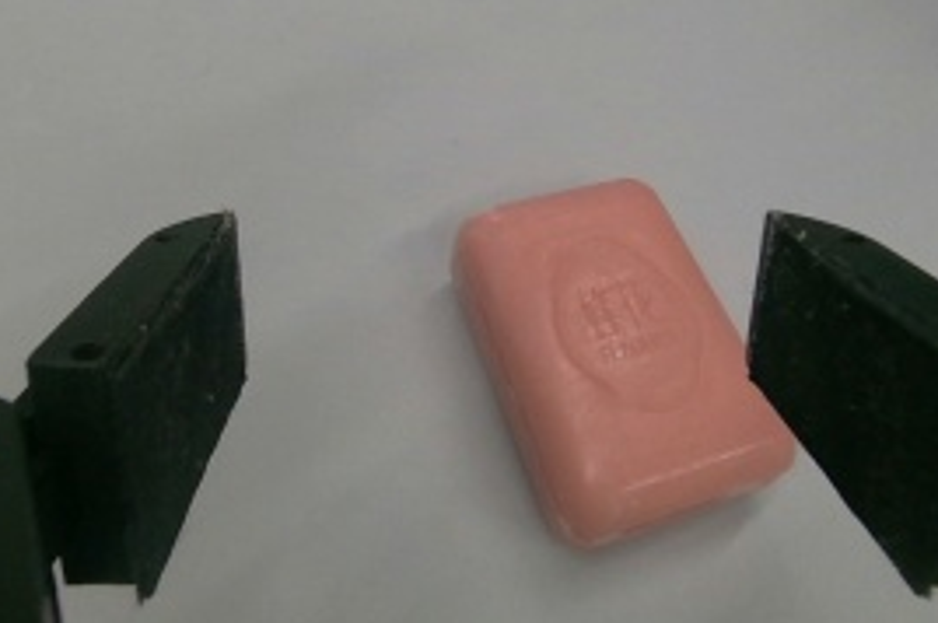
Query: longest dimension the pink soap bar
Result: roughly 0.075 m
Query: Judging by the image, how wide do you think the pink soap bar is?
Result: roughly 0.052 m
